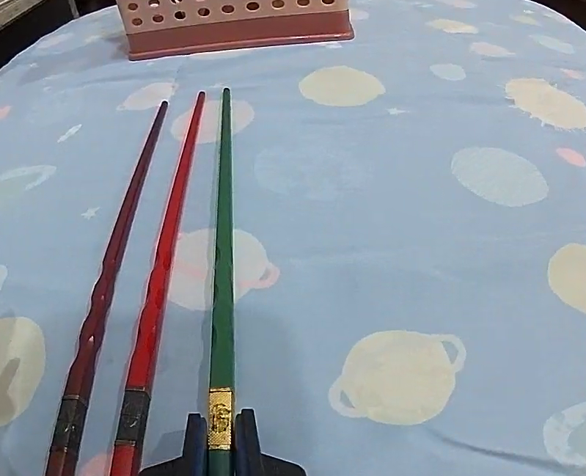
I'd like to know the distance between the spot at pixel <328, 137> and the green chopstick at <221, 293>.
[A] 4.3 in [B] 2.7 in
A
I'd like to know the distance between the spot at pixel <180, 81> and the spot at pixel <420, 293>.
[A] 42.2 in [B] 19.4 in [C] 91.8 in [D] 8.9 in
D
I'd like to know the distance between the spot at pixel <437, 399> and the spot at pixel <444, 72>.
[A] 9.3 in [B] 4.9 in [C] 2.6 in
A
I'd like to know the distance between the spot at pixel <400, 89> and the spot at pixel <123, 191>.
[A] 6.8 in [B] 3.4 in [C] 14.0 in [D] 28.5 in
A
